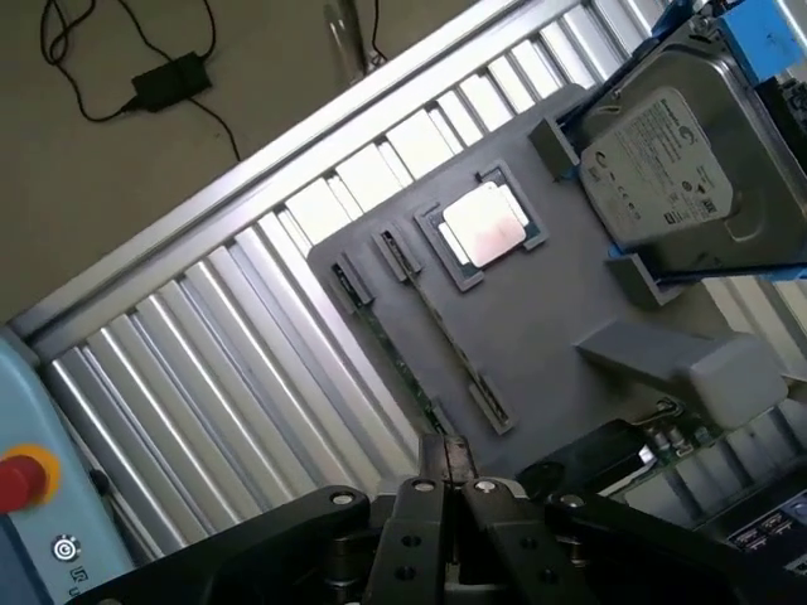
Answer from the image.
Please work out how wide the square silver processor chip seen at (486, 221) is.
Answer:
5.0 centimetres
